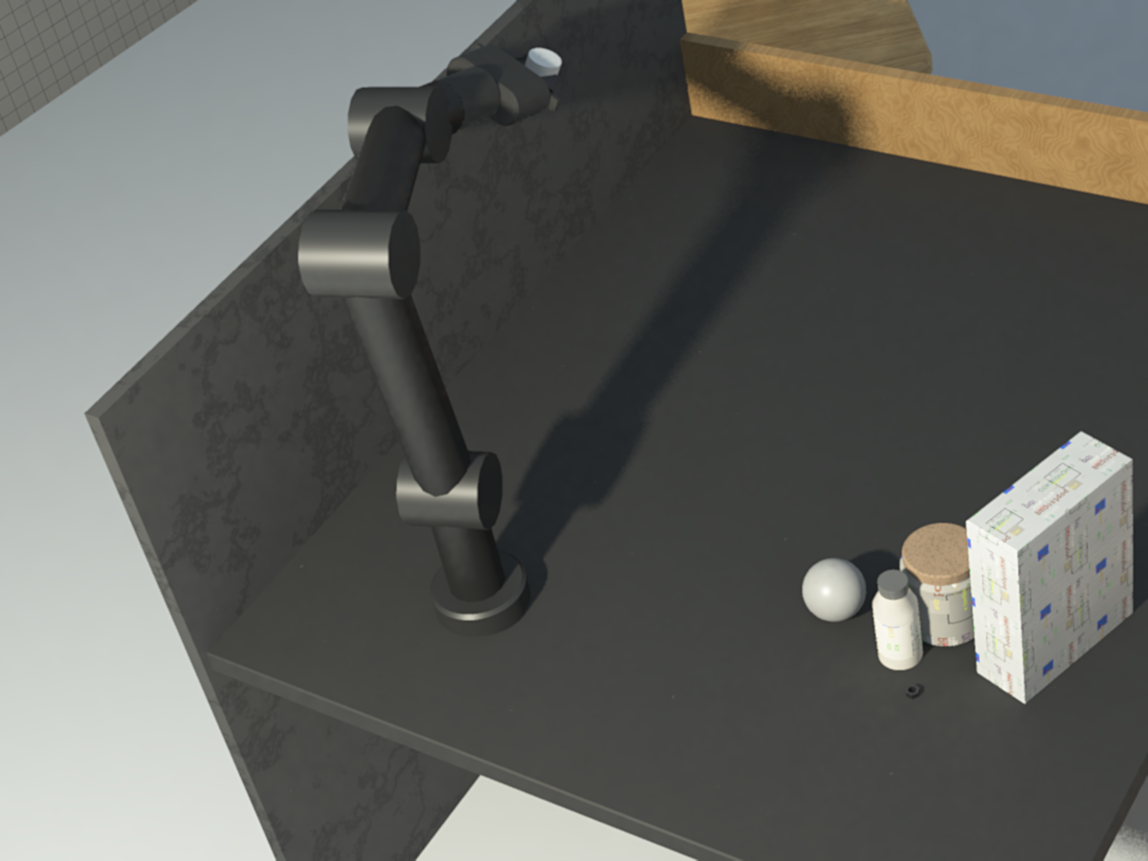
Input: how far is it the spot at [1104, 822] to the box near [1051, 565]
Use feet. Number only.
Output: 0.8
Input: Next: the cylinder near [543, 62] or the bottle near [896, 622], which is closer to the camera?
Output: bottle
Input: Could you work out the distance between the bottle near [896, 622] and the jar near [940, 583]? Use feet. Number only.
Output: 0.2
Input: The spot at [1101, 219] or the spot at [430, 646]: which one is farther away from the camera?
Output: spot at [1101, 219]
Input: Can you tell if the spot at [110, 148] is closer to the camera than the spot at [559, 726]?
Output: no
